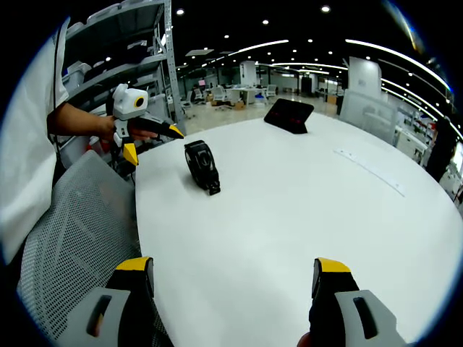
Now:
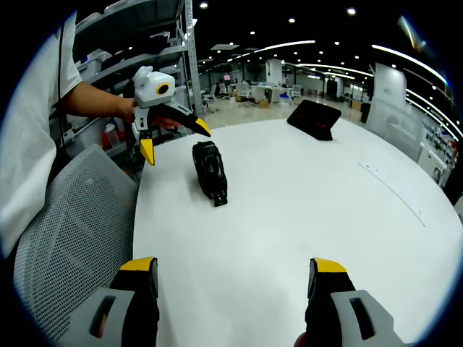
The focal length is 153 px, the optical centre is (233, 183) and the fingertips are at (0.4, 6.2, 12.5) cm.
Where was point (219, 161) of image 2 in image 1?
[210, 156]
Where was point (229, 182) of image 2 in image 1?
[219, 175]
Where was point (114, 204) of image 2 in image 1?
[115, 203]
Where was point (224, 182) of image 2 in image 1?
[216, 174]
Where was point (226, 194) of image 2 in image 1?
[218, 184]
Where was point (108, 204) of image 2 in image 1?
[109, 203]
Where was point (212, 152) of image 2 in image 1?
[204, 149]
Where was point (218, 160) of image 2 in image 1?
[209, 155]
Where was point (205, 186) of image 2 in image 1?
[199, 178]
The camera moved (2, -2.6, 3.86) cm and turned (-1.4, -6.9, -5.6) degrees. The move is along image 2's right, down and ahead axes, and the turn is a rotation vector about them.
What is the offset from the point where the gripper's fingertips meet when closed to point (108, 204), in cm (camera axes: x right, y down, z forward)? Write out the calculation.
Same point in image 1: (109, 203)
Lens distortion: too large to triangulate
Depth ≈ 21.4 cm
Right of the camera ≈ -23.5 cm
Down from the camera ≈ 3.8 cm
Offset = (right, down, depth) - fingertips = (-23.5, 3.8, 21.4) - (0.4, 6.2, 12.5) = (-23.9, -2.4, 8.9) cm
Would the fingertips close on that exact spot? no
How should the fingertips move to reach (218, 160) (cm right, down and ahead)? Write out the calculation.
Same point in image 1: (209, 155)
Lens distortion: small
With the camera's turn undone = (209, 155) rotated by (1.4, 6.9, 5.6) degrees = (231, 150)
Disparity in x = 231 - 218 = 13 px
Pixels from centre = 231 - 233 = -2 px
Depth = (focal length · move right - pixels from centre · move ahead) / disparity = (153 · 2 - (-2) · 3.86) / 13 = (306 - (-7.72)) / 13 = 313.72 / 13 = 24.1 cm
Right of the camera ≈ -2.5 cm
Down from the camera ≈ -3.8 cm
Offset = (right, down, depth) - fingertips = (-2.5, -3.8, 24.1) - (0.4, 6.2, 12.5) = (-2.9, -10.0, 11.6) cm
Would the fingertips close on that exact spot? no
